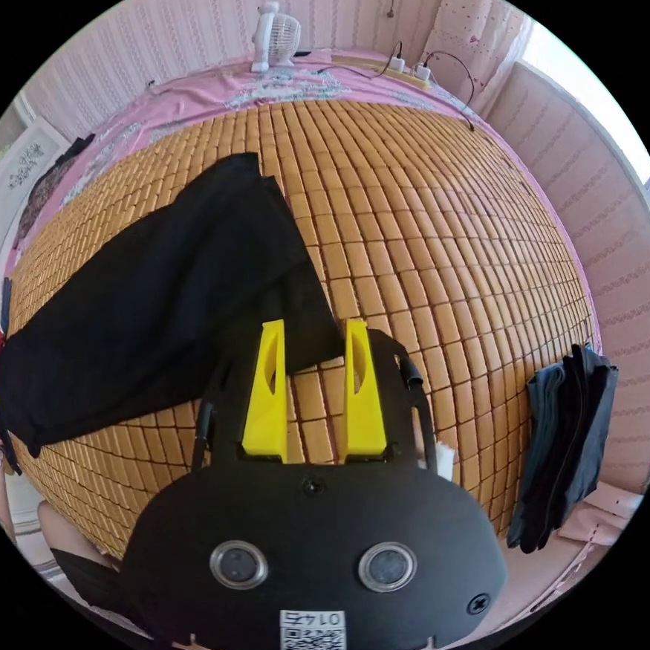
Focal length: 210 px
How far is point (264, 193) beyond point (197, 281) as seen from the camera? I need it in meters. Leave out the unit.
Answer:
0.032
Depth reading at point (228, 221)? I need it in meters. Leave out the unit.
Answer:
0.205
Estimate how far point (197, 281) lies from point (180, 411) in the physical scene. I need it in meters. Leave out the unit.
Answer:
0.132
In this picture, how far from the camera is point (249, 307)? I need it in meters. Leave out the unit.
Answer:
0.189
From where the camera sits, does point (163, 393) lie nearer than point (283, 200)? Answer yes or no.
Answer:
Yes.
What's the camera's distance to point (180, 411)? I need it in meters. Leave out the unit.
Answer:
0.167
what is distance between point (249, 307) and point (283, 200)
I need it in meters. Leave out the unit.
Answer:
0.138
